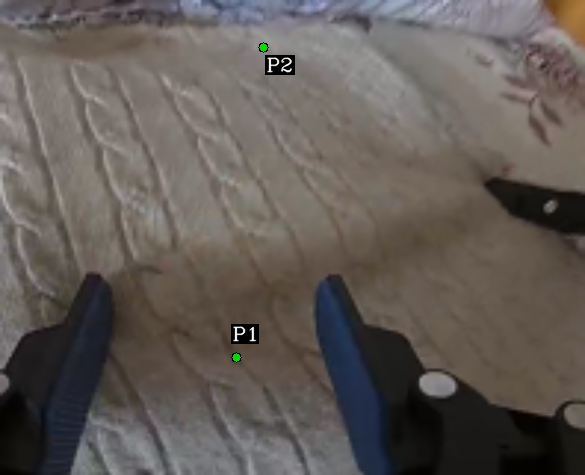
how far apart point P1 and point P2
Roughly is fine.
0.14 m
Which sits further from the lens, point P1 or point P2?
Point P2
